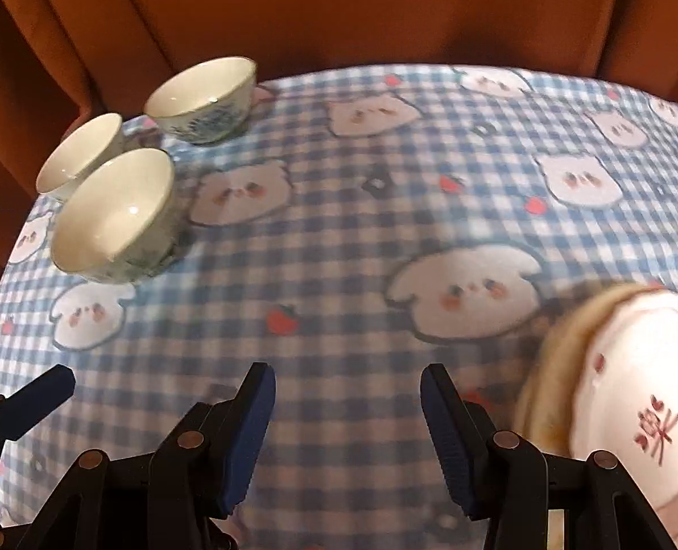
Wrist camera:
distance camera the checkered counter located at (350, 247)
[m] 0.268 m.
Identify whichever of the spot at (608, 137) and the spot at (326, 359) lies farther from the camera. The spot at (608, 137).
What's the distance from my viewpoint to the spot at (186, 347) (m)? 0.239 m.
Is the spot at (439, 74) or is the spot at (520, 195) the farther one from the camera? The spot at (439, 74).
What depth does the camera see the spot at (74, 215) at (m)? 0.243 m.
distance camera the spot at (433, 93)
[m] 0.371 m.
